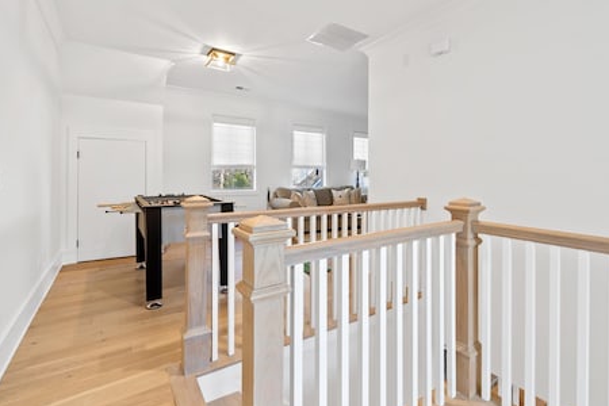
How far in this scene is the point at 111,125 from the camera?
4465 millimetres

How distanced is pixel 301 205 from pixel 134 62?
3092 mm

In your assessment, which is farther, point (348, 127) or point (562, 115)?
point (348, 127)

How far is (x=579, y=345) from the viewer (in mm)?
1253

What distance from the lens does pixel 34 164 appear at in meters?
2.99

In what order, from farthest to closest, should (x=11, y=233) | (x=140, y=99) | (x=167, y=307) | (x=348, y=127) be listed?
(x=348, y=127), (x=140, y=99), (x=167, y=307), (x=11, y=233)

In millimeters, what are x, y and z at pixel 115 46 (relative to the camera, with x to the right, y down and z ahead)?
(-2040, -1743, 3803)

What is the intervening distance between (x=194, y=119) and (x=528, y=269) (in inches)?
220

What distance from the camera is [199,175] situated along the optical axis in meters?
6.04

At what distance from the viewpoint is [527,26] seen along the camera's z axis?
6.92ft

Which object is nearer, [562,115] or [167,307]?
[562,115]

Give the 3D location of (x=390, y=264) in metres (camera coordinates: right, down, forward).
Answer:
(0.81, 0.55, 3.06)

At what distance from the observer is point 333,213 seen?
256 centimetres

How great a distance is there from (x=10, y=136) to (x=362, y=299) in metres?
2.41

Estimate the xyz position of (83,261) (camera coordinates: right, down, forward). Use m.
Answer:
(-2.61, 0.67, 4.49)

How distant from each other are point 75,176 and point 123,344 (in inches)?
106

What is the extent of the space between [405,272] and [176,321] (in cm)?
204

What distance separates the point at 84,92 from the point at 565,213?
5083 millimetres

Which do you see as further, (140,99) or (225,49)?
(140,99)

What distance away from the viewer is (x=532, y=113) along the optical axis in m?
2.14

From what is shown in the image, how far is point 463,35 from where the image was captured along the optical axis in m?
2.54

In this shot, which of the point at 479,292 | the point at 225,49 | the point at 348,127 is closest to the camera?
the point at 479,292

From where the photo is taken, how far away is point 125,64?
4130 millimetres
